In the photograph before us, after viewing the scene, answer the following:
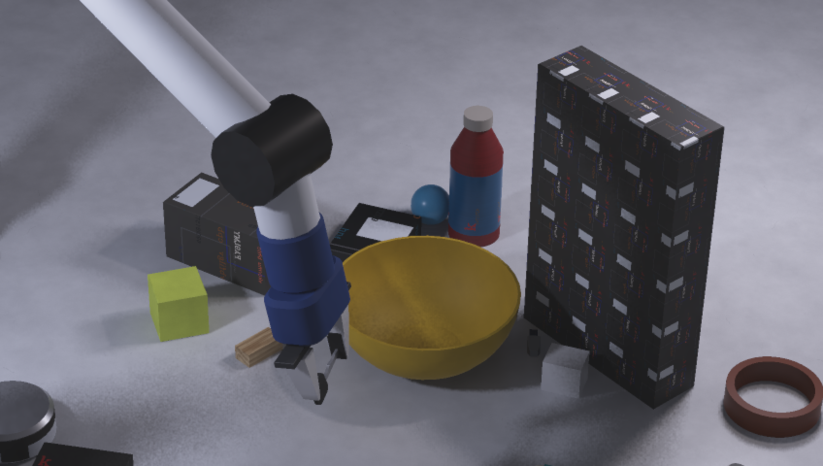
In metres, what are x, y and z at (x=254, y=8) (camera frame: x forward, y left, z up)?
(2.618, 0.195, 0.280)

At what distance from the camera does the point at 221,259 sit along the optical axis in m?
2.139

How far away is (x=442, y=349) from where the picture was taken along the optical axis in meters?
1.946

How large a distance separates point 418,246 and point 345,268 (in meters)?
0.086

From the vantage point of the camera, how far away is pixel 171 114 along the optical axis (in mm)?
2413

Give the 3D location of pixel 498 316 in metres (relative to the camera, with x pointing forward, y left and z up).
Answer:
(2.060, -0.085, -0.081)

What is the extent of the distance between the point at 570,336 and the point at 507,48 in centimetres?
59.0

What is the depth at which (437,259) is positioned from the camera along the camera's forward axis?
6.896 feet

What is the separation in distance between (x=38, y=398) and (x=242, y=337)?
0.229 m

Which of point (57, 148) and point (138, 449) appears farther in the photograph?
point (57, 148)

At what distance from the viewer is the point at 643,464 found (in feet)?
6.330

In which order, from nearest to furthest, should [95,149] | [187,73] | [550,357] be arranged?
[187,73], [550,357], [95,149]

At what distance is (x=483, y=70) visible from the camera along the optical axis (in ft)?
8.211

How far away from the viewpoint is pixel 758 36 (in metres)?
2.578

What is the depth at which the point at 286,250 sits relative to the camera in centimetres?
172.7

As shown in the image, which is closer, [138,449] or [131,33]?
[131,33]

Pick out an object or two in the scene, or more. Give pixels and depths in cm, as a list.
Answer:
- box (214, 233): 212.4 cm
- key (324, 377): 182.1 cm

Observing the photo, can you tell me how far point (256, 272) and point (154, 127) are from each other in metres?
0.341
